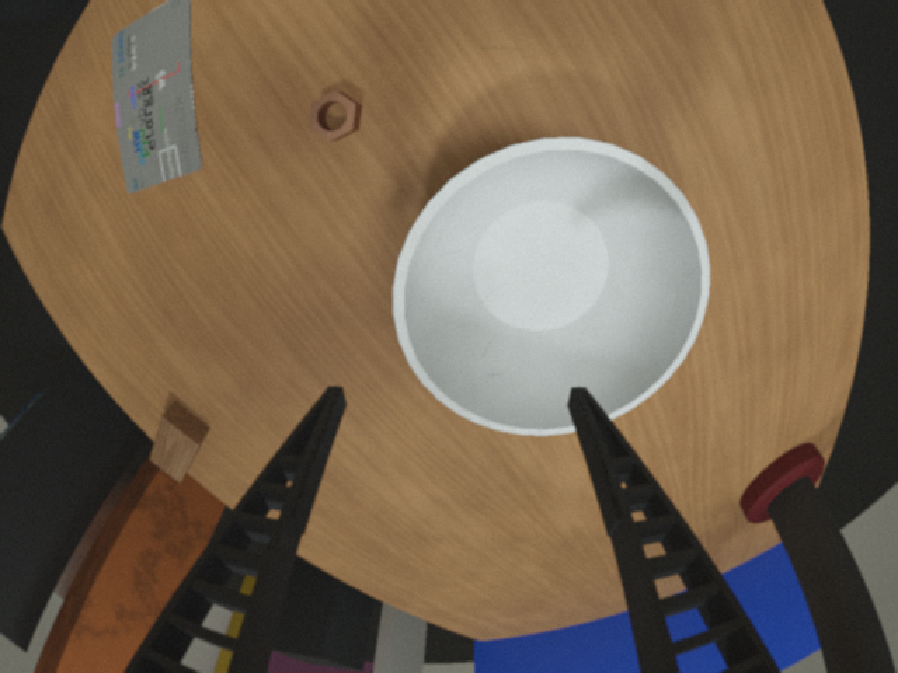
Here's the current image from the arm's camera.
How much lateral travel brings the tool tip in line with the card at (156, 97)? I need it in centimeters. left: 13.1 cm
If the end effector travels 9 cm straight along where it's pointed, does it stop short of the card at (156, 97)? no
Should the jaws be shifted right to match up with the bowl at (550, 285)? yes
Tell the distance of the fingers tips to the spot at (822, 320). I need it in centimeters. ~22.8 cm
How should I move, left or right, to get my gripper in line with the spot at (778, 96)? right
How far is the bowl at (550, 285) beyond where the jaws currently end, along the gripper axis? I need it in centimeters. ~5.9 cm
